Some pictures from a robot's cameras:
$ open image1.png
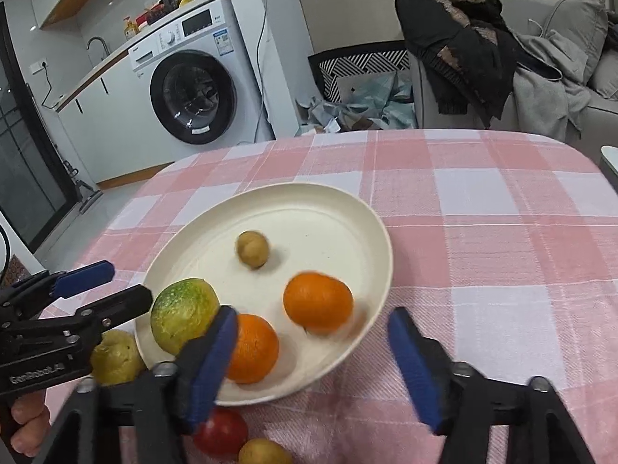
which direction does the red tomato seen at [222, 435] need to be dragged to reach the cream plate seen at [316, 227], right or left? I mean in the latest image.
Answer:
right
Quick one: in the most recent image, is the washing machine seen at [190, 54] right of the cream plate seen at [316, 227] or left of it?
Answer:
left
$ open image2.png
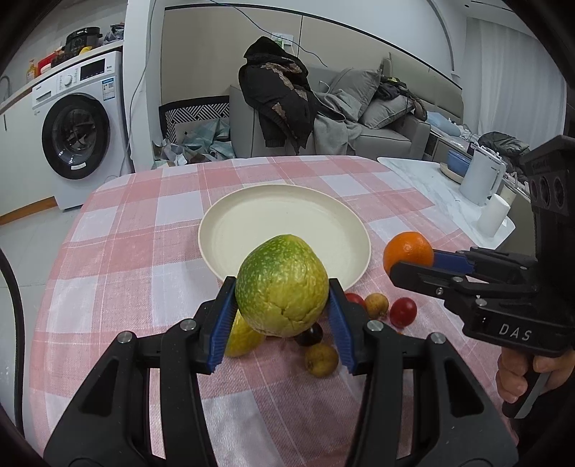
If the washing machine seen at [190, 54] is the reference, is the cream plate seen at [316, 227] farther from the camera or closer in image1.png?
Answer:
closer
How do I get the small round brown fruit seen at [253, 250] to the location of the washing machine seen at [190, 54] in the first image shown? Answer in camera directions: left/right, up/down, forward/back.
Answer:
462 millimeters left, 783 millimeters up, 721 millimeters forward
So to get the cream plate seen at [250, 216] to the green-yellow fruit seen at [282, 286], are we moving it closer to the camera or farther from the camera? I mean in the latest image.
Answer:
closer
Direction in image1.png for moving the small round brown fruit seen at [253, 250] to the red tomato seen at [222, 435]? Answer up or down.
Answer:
down
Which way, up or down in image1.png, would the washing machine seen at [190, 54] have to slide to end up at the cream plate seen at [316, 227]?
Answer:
down
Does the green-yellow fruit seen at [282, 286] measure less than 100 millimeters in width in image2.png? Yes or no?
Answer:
yes
